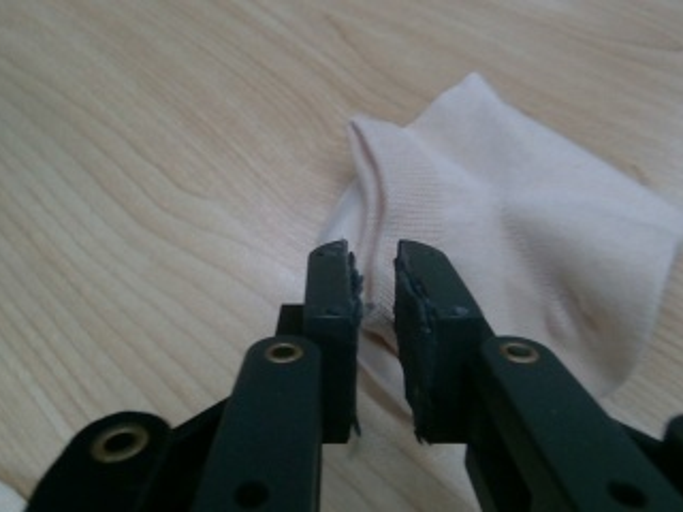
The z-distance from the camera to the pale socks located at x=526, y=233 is 12.1 centimeters.
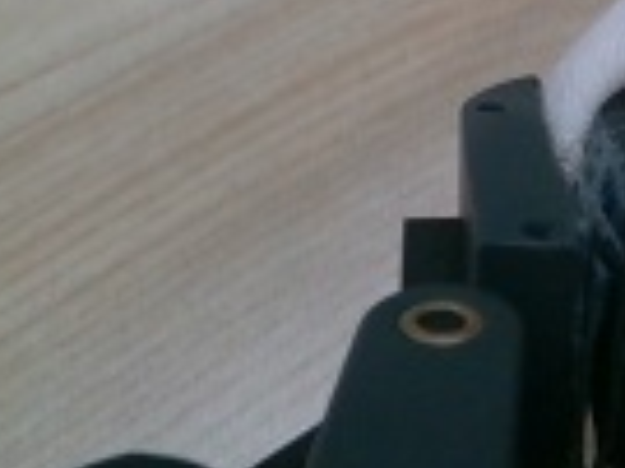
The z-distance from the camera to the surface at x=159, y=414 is 12.7 centimeters.
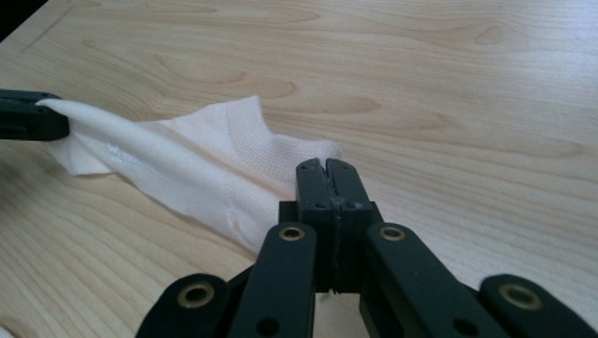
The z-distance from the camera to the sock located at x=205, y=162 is 15.0 centimeters.
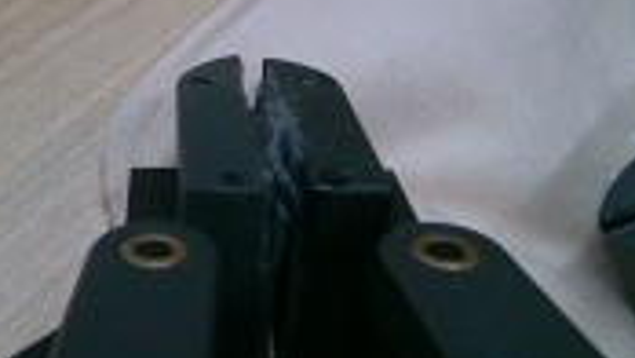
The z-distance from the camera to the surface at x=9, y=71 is 11.5 centimeters.
